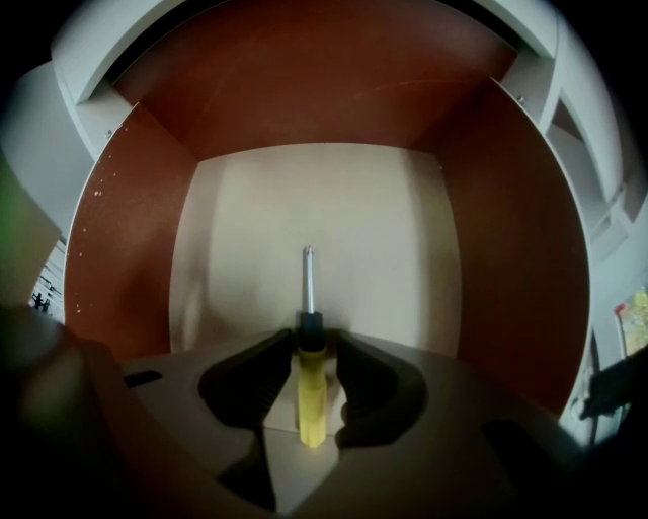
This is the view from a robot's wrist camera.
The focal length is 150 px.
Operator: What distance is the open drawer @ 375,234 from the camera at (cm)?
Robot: 11.6cm.
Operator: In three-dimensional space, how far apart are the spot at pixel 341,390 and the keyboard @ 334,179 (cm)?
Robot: Not in the image.
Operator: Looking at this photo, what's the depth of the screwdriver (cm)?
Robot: 9.4cm.
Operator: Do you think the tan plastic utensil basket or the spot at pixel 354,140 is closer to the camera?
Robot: Tan plastic utensil basket not found.
